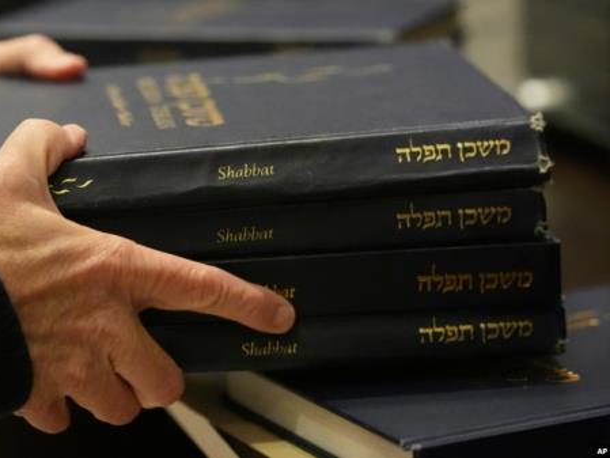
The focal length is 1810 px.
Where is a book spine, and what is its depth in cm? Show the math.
Pixel: (307, 169)
Opposite edges: (50, 185), (544, 152)
Size in pixels = √((544 − 50)² + (185 − 152)²) = 495 px
Actual size ≈ 19.5 cm
Depth = focal length × actual size / size in pixels = 1810 × 19.5 / 495 = 71.3 cm
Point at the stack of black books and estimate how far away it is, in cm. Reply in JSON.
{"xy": [314, 199], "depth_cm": 71.7}
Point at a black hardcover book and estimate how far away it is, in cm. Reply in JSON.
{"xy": [273, 129], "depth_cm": 73.3}
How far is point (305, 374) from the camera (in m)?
0.749
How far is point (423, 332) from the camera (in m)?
0.733
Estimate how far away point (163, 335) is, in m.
0.734
